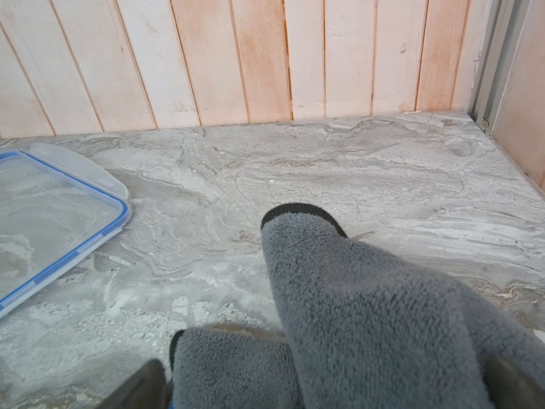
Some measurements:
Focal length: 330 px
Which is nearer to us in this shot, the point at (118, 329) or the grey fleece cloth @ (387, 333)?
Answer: the grey fleece cloth @ (387, 333)
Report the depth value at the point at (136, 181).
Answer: approx. 39.9 centimetres
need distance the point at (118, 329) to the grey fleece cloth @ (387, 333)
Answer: approx. 22.6 centimetres
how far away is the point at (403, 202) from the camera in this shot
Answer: approx. 30.3 centimetres
